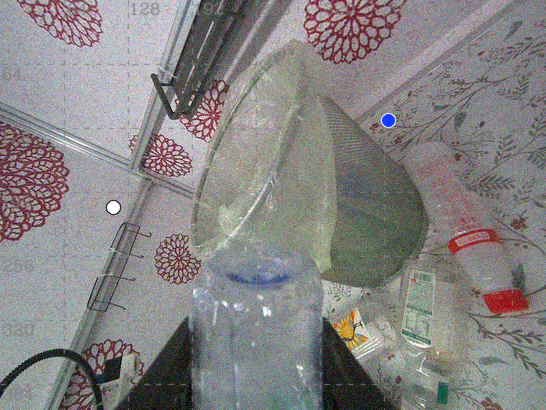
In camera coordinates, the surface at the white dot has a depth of 0.73 metres.
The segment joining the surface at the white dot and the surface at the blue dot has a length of 0.82 metres.
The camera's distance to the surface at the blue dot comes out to 0.48 metres.
